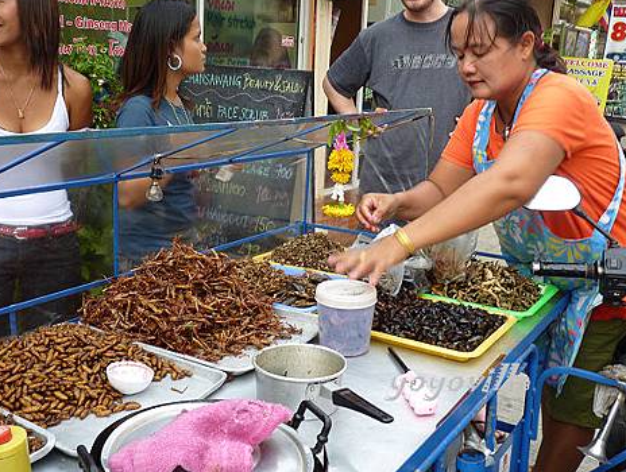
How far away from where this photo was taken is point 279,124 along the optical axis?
90.8 inches

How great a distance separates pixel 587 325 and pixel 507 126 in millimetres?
845

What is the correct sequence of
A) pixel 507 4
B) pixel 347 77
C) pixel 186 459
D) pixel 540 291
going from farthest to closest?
pixel 347 77, pixel 540 291, pixel 507 4, pixel 186 459

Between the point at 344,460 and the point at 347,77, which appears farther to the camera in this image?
the point at 347,77

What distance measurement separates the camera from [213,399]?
1551mm

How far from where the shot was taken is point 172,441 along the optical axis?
117 centimetres

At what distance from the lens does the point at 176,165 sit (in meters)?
2.58

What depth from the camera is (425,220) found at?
1855mm

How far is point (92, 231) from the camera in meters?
2.67

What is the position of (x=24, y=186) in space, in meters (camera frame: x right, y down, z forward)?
(-0.93, -0.16, 2.04)

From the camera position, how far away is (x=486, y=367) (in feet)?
6.35

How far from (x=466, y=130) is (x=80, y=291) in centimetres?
164

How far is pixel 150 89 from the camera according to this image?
105 inches

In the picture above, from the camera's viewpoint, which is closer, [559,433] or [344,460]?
[344,460]

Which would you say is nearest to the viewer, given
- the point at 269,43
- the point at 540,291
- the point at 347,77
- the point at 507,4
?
the point at 507,4

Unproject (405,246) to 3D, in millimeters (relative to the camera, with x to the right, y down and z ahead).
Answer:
(255, 27, 1817)

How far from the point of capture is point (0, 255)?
2.39 m

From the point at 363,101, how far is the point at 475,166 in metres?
5.90

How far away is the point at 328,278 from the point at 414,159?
4.78 ft

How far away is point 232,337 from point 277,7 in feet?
18.5

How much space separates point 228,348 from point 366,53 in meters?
2.47

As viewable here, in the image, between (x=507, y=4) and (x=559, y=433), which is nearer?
(x=507, y=4)

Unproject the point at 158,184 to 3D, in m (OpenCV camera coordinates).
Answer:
(-0.58, -0.19, 2.39)
